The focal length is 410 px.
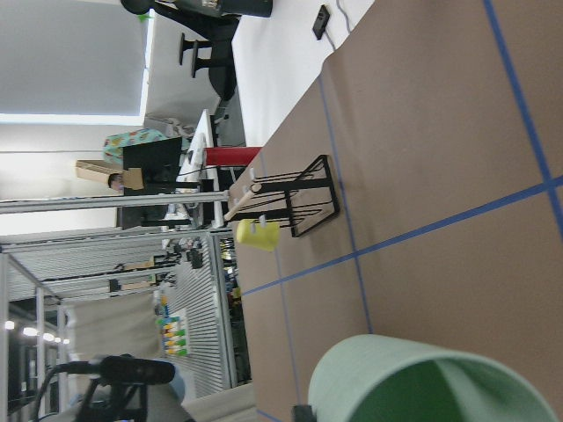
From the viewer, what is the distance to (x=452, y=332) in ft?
2.06

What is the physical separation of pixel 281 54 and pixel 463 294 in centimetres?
107.0

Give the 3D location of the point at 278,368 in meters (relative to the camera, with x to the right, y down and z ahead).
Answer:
(-0.010, 0.482, 1.227)

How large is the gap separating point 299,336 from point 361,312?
0.37 m

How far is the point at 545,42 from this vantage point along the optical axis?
467 millimetres

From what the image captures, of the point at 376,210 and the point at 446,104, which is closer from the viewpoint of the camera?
the point at 446,104

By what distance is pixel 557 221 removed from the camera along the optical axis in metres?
0.46

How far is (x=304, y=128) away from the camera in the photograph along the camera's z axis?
1.05m

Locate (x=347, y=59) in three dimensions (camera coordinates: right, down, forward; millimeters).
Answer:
(138, -312, 843)

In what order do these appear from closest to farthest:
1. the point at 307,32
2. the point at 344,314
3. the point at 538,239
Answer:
the point at 538,239, the point at 344,314, the point at 307,32

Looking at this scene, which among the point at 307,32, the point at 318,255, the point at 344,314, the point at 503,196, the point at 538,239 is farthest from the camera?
the point at 307,32

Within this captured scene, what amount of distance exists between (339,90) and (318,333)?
60.7 cm

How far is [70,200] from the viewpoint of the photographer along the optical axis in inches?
57.47

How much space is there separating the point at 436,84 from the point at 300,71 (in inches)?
27.33

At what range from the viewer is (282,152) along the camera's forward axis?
120.1 centimetres

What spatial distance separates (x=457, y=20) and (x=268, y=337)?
1.02 metres

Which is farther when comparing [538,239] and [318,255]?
[318,255]

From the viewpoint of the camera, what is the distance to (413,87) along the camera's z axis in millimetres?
670

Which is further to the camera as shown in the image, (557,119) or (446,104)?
(446,104)

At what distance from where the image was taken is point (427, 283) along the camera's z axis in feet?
2.20

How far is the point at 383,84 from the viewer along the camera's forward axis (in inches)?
29.18

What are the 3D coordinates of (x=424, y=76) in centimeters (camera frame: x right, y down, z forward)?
(22.7, -21.3, 64.5)

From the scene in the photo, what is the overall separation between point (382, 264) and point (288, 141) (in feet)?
1.65
